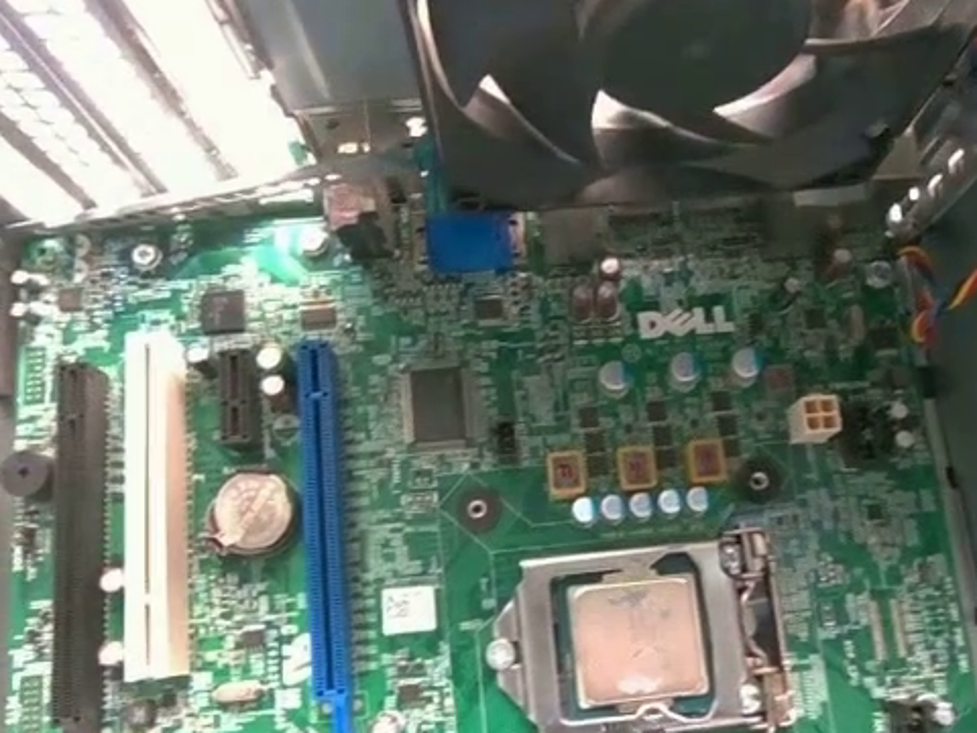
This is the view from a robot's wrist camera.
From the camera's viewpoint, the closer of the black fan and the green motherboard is the black fan.
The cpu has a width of 3.2cm.
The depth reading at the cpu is 19.9cm.
